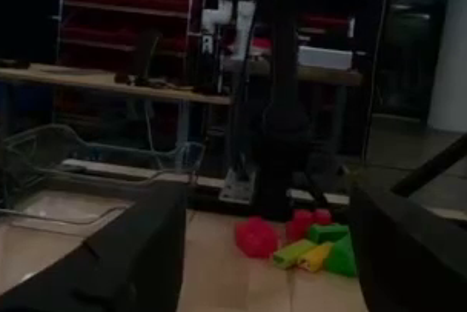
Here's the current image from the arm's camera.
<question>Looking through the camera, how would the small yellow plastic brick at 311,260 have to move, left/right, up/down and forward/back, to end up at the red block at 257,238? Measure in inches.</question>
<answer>2.6 inches left, 0.9 inches up and 0.7 inches forward</answer>
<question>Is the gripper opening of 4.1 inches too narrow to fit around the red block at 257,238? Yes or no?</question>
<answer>no</answer>
